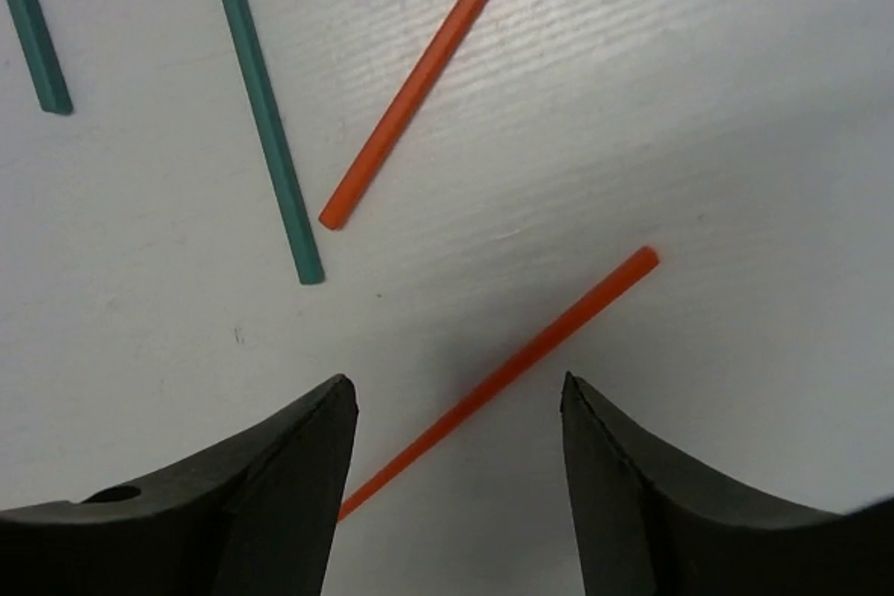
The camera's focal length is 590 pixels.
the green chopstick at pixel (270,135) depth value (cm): 18.7
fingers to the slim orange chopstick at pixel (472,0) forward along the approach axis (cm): 9.8
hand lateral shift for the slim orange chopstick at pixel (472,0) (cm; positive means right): +0.2
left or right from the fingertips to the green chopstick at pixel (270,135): left
